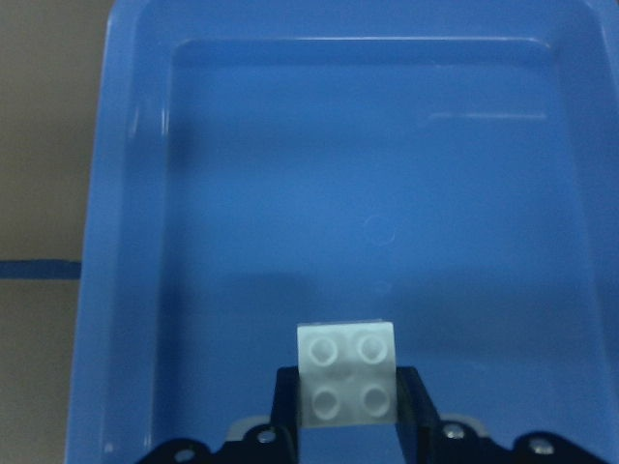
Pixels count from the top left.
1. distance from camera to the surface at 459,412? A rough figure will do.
approximately 21 cm
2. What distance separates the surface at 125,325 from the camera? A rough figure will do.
approximately 19 cm
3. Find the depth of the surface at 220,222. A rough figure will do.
approximately 22 cm
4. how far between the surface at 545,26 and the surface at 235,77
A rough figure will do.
approximately 17 cm
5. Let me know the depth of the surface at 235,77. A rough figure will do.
approximately 24 cm
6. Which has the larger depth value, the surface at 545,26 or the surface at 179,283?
the surface at 545,26
